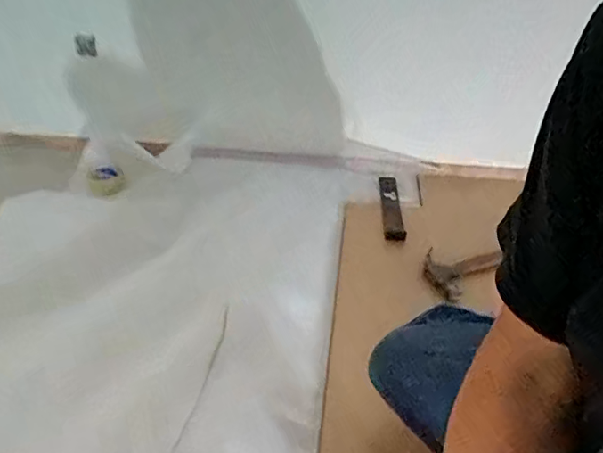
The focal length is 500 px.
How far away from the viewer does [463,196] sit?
1.518 m

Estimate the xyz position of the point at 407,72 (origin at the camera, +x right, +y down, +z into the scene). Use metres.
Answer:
(0.342, -0.496, 1.625)

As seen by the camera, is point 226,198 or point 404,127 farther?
point 404,127

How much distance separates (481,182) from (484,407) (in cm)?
121.3

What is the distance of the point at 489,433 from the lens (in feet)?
1.374

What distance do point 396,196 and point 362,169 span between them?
12.8 cm

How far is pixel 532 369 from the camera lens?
0.403 metres

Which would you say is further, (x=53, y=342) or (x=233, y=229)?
(x=233, y=229)

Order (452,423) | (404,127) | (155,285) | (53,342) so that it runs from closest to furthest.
1. (452,423)
2. (53,342)
3. (155,285)
4. (404,127)

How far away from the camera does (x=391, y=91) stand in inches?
62.64

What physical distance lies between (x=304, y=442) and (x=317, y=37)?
94.3 cm

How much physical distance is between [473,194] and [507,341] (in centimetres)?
115.9

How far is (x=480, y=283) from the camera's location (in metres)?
1.096

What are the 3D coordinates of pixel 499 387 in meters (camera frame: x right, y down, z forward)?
(0.167, 0.135, 0.424)

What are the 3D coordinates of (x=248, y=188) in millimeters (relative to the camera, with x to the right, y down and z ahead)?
(-145, -103, 1361)

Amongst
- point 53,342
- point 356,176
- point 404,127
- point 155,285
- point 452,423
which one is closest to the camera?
point 452,423

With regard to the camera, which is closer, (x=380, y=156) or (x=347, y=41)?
(x=347, y=41)

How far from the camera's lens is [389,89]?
1589 mm

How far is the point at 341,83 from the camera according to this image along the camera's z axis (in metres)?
1.440

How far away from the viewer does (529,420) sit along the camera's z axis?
396 millimetres

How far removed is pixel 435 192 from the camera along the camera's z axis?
1.524 metres

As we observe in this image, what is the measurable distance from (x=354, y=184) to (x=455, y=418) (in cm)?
105.5

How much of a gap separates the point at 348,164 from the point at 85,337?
0.843 m
